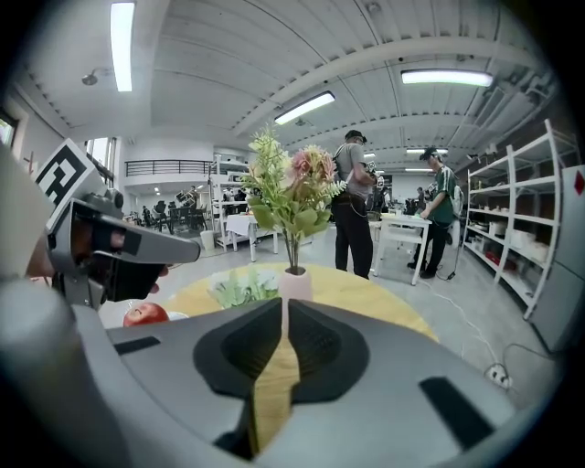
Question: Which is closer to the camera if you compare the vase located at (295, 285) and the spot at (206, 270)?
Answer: the vase located at (295, 285)

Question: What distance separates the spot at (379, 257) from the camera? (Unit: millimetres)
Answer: 1574 millimetres

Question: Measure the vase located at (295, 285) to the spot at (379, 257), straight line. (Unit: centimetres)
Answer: 185.3 centimetres

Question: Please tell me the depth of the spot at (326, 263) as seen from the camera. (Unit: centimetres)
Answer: 211.3 centimetres

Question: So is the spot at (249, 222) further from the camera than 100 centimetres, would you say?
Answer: yep

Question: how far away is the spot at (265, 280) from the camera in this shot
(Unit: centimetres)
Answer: 24.3 centimetres

